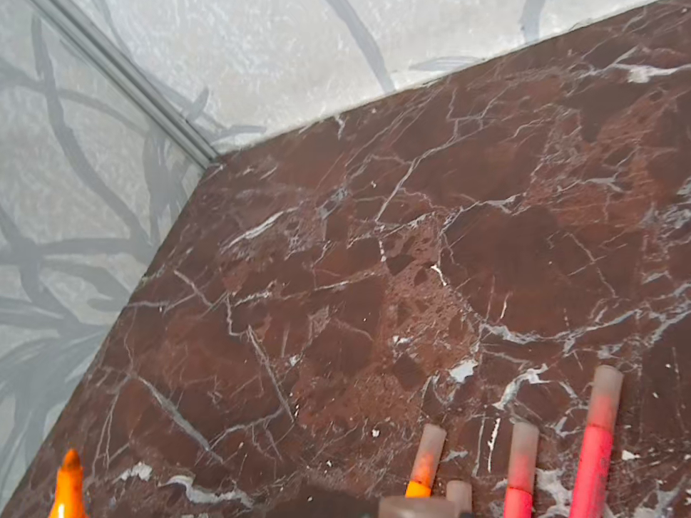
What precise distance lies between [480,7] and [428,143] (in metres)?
0.172

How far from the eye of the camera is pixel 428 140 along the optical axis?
52.9cm

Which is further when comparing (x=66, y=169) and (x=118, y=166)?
(x=118, y=166)

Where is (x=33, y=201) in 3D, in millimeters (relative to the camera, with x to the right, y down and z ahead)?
(-416, -74, 720)

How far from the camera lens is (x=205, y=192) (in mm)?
802

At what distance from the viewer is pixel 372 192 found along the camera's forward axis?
1.750ft

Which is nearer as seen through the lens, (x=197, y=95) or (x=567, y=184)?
(x=567, y=184)

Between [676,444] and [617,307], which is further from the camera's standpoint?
[617,307]

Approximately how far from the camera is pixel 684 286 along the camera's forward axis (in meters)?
0.276

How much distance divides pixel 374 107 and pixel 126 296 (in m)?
0.473

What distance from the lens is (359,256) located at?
483 mm

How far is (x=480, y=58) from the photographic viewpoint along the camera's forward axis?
58.6 cm

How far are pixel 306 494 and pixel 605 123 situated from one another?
14.62 inches

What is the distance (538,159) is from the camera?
1.351 feet

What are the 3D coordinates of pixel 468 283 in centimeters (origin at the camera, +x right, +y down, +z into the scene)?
(10.2, 1.9, 38.2)

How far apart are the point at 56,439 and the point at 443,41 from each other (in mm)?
650

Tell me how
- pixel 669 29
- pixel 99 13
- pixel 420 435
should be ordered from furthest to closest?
pixel 99 13, pixel 669 29, pixel 420 435

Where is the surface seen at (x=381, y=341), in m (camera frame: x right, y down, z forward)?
(0.033, 0.065, 0.402)

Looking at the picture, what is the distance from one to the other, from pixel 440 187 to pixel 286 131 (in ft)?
1.198

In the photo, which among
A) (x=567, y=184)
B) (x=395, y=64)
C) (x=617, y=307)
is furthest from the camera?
(x=395, y=64)

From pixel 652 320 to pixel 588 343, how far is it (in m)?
0.040

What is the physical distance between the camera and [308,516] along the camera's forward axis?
350 mm

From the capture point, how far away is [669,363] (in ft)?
0.845
